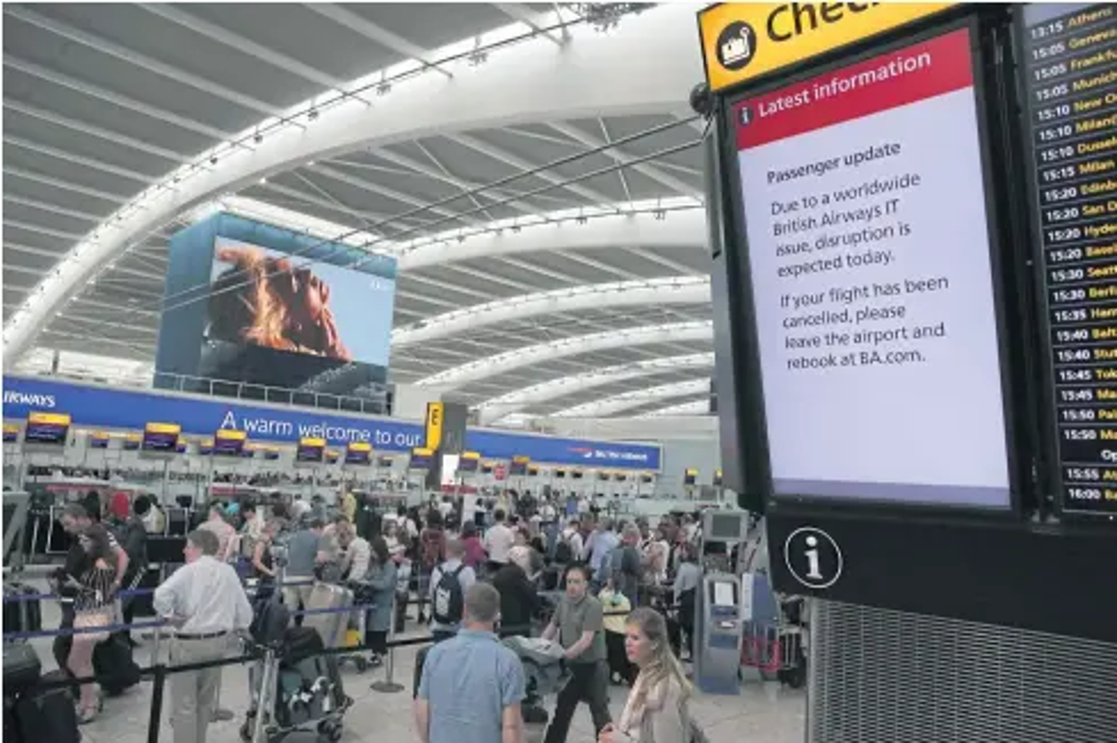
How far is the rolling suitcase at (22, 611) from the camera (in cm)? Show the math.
Opposite edges: (20, 582), (20, 633)
Actual size ≈ 38.3 cm
Size in pixels = 633 - 582 = 51 px
Focal length ≈ 840 px
Depth = focal length · actual size / size in pixels = 840 · 38.3 / 51 = 630.8 cm
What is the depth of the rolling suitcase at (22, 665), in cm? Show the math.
Opposite edges: (21, 641), (21, 692)
Actual size ≈ 22.7 cm
Size in pixels = 692 - 641 = 51 px
Depth = focal length · actual size / size in pixels = 840 · 22.7 / 51 = 373.9 cm
